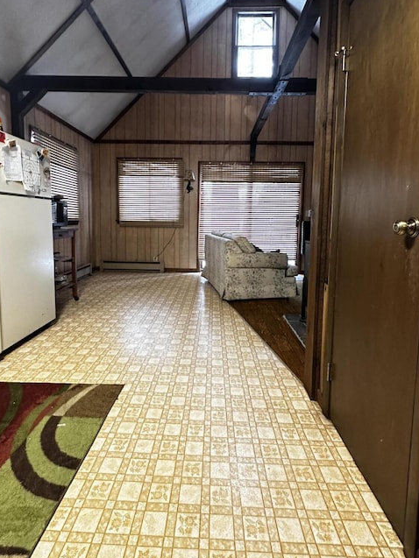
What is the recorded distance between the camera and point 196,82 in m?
3.57

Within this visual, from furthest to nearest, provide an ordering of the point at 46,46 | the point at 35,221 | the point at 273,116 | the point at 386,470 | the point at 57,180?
the point at 273,116, the point at 57,180, the point at 46,46, the point at 35,221, the point at 386,470

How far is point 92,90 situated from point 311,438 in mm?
4013

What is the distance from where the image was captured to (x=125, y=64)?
13.5ft

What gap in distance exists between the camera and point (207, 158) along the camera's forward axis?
5.68 m

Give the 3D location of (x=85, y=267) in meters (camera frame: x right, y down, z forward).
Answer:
(-2.20, -0.23, 5.38)

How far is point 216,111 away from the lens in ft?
18.1

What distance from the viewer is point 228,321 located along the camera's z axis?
314cm

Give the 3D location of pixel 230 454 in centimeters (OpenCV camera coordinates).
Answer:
(9, 75, 145)

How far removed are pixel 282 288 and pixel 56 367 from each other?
2.79 m

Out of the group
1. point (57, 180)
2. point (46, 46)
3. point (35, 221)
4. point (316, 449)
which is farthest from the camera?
point (57, 180)

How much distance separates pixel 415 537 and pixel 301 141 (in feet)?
19.4

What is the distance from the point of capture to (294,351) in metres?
2.48

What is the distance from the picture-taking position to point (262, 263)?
390 cm

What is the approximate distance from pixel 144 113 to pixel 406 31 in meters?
5.47

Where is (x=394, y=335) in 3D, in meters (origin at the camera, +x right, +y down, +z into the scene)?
(0.62, 0.18, 1.07)

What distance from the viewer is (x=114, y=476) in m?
1.31

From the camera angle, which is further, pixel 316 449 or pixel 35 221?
pixel 35 221

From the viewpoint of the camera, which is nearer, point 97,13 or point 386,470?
point 386,470

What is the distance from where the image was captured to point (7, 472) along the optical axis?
130cm

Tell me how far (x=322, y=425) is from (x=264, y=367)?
2.02 ft

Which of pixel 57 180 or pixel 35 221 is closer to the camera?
pixel 35 221

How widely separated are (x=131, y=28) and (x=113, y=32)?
0.32 m
